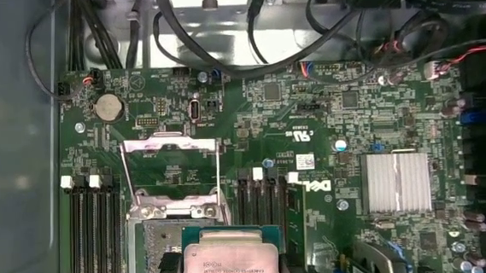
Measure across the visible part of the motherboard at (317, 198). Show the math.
Actual size ≈ 30.0 cm
Edges: (59, 197), (466, 200)
Size in the image = √((466 - 59)² + (200 - 197)²) = 407 px
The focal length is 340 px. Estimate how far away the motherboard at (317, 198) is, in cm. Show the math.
Depth = focal length · actual size / size in the image = 340 · 30.0 / 407 = 25.1 cm
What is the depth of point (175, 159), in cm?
25.3
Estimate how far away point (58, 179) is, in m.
0.253
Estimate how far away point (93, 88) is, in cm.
25.8
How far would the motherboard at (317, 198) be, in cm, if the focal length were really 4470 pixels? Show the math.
Depth = focal length · actual size / size in the image = 4470 · 30.0 / 407 = 329.5 cm
